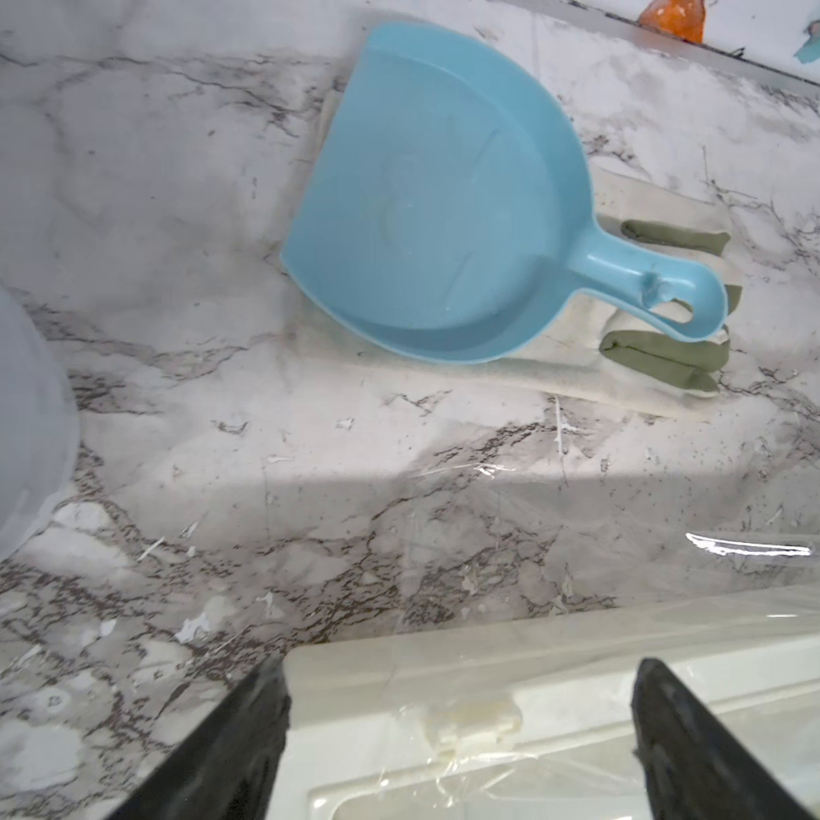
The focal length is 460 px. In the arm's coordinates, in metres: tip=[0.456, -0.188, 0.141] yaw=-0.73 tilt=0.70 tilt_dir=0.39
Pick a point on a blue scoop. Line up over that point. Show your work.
Blue scoop: pixel (448, 240)
Where the gripper would land: (358, 577)
Gap right in the picture ≈ 0.037 m
Gap up in the picture ≈ 0.150 m
Picture right, in the arm's axes = (cos(yaw), sin(yaw)) = (cos(-0.73), sin(-0.73)) = (0.745, -0.667)
Picture up, in the arm's axes = (-sin(yaw), cos(yaw)) = (0.667, 0.745)
Move = gap right · picture right + gap up · picture up = 0.037 · (0.745, -0.667) + 0.150 · (0.667, 0.745) = (0.128, 0.087) m
Goal = tip + move = (0.456, -0.188) + (0.128, 0.087) = (0.584, -0.101) m
Distance to move = √(0.128² + 0.087²) = 0.155 m
Already lined up (within 0.02 m)? 0.155 ≥ 0.02, so no
